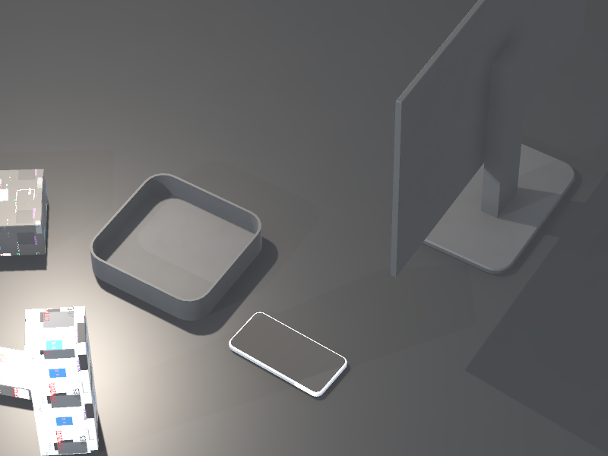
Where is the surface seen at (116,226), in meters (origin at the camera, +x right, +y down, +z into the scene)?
(-0.247, -0.002, 3.134)

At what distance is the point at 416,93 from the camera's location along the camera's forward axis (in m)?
2.759

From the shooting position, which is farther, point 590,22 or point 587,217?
point 590,22

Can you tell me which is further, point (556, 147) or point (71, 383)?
point (556, 147)

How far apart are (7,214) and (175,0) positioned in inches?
20.02

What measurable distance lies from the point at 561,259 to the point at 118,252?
58.1cm

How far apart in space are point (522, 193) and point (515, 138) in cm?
12.3

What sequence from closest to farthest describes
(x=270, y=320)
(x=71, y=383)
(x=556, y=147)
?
(x=71, y=383) < (x=270, y=320) < (x=556, y=147)

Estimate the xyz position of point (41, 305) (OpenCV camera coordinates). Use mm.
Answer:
(-339, 100, 3072)

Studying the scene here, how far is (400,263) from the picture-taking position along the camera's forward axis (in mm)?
2960

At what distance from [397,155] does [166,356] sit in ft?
1.426

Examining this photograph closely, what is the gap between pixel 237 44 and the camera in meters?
3.383

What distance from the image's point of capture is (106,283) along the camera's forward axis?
10.153ft

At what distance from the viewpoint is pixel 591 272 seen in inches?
122.07

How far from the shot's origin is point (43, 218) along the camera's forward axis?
3.124m

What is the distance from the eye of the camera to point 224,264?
122.45 inches

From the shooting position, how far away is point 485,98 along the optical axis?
299.0 cm

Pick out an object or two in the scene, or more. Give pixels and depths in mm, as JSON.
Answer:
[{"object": "box", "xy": [61, 380], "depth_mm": 2804}, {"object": "tray", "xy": [176, 246], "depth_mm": 3132}]
